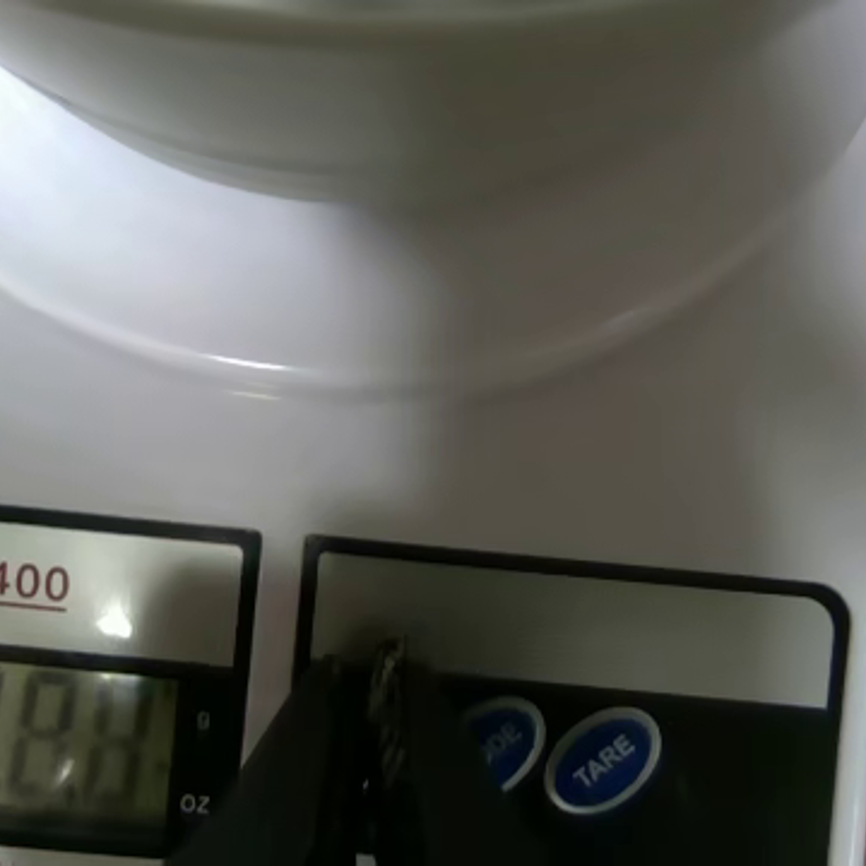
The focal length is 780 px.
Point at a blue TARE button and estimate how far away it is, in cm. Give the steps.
Location: (607, 754)
Endpoints: (558, 806), (648, 716)
Size in pixels = √((648 − 558)² + (806 − 716)²) = 127 px
Physical size ≈ 1.6 cm
Depth = focal length × physical size ÷ size in pixels = 780 × 1.6 ÷ 127 = 9.8 cm
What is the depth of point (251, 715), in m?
0.10
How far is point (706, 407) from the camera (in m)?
0.10
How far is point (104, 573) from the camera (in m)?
0.10
